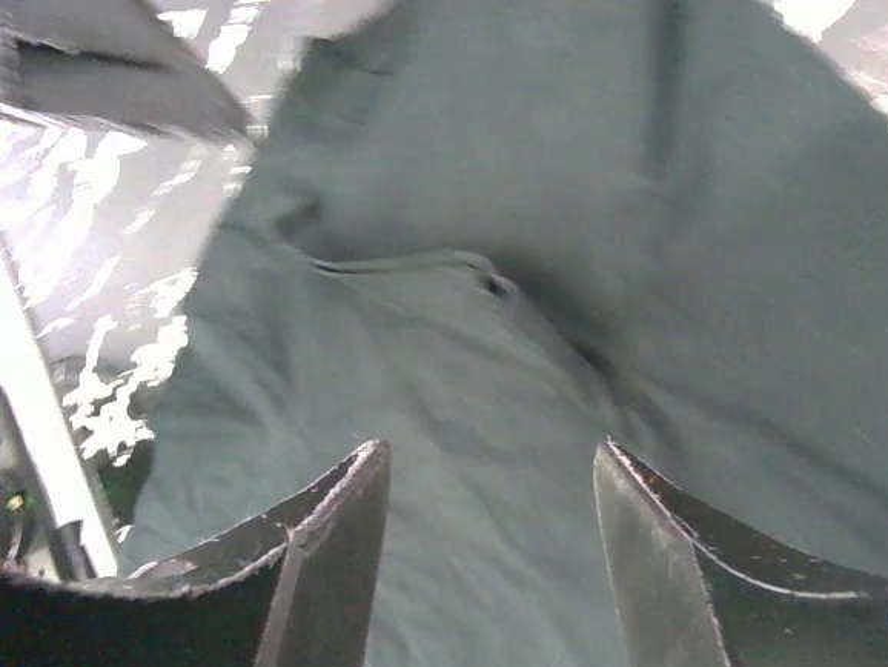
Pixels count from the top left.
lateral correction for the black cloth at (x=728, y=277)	right
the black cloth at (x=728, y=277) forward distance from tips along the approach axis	9.8 cm
